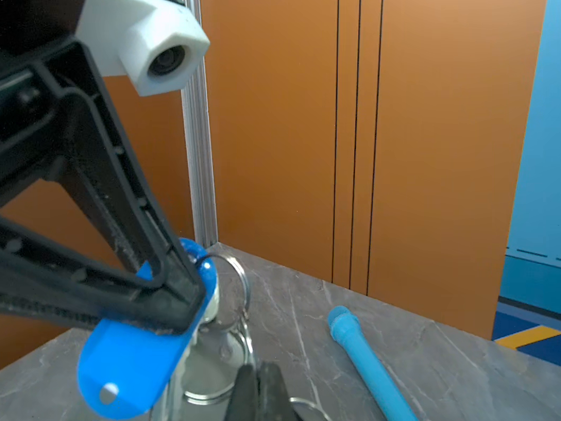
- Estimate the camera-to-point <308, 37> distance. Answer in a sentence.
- I'd estimate 62.2 cm.
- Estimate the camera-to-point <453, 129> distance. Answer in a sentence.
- I'd estimate 54.4 cm.
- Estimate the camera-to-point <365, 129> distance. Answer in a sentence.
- I'd estimate 61.8 cm.
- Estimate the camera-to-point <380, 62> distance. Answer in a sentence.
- I'd estimate 57.0 cm.
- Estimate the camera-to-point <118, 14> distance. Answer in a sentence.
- I'd estimate 12.8 cm.
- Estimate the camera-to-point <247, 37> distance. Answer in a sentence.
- I'd estimate 69.0 cm.
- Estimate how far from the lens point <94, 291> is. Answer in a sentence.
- The depth is 8.5 cm.
